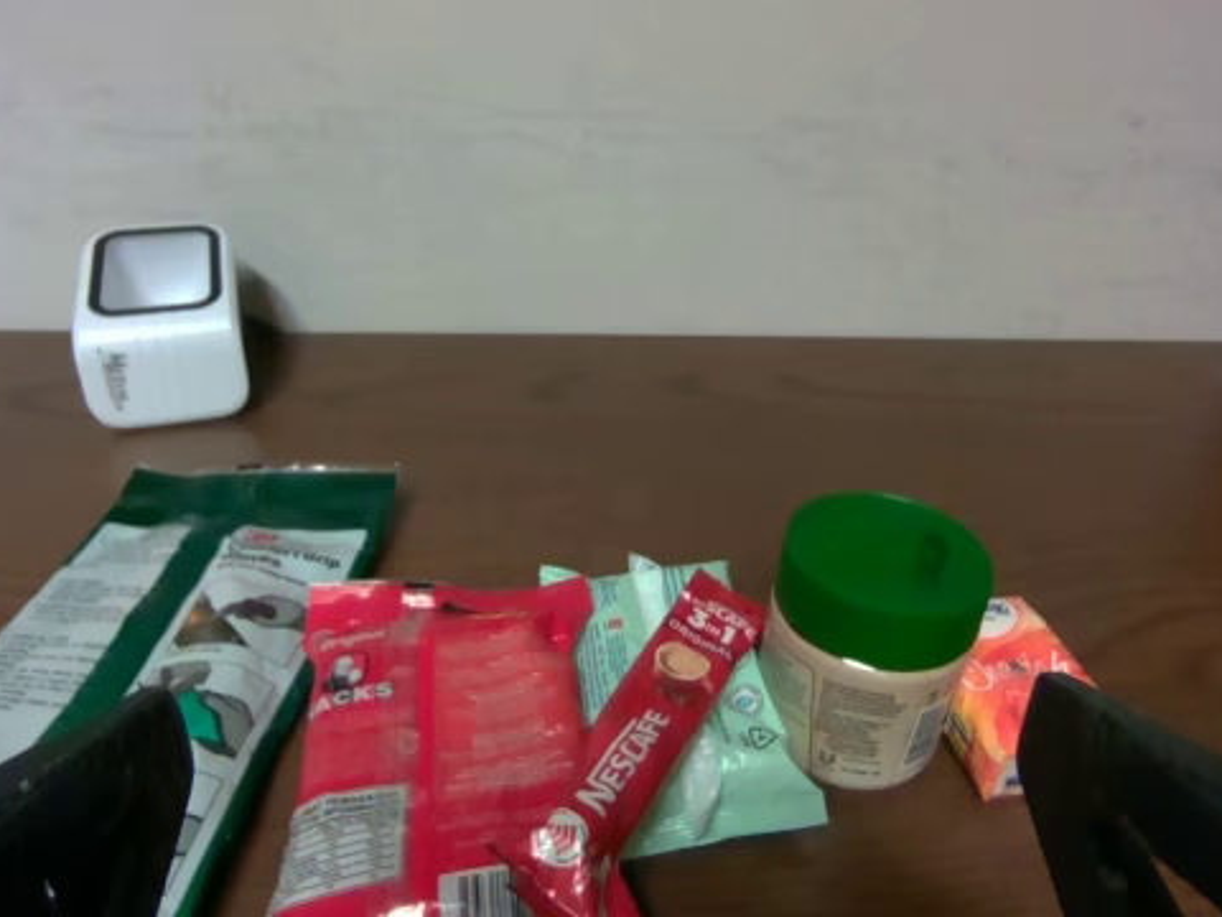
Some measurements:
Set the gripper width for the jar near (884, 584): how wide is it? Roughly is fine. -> 6 cm
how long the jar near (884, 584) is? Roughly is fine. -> 10 cm
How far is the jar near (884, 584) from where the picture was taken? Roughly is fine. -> 25 cm
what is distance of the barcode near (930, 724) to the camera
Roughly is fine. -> 27 cm
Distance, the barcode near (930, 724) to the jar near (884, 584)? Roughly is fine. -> 6 cm
